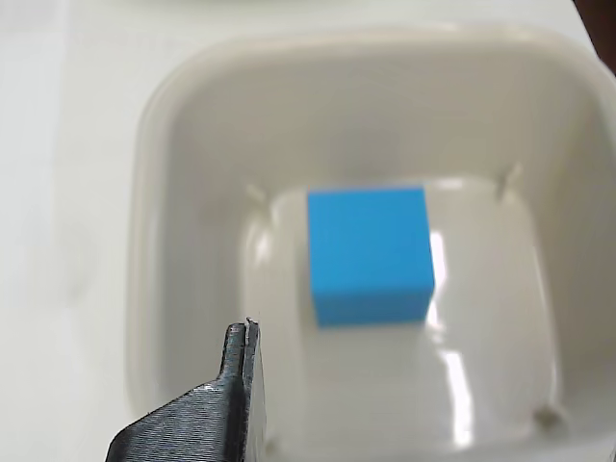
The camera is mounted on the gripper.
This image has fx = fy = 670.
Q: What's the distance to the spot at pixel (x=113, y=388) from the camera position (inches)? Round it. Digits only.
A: 11
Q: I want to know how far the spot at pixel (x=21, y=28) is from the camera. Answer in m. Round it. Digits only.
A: 0.40
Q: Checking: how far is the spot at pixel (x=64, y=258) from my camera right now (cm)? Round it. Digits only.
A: 31
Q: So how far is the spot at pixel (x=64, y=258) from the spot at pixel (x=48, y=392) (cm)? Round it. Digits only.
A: 7
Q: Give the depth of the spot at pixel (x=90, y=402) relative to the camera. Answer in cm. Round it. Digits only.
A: 28
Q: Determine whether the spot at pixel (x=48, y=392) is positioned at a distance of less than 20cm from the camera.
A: no
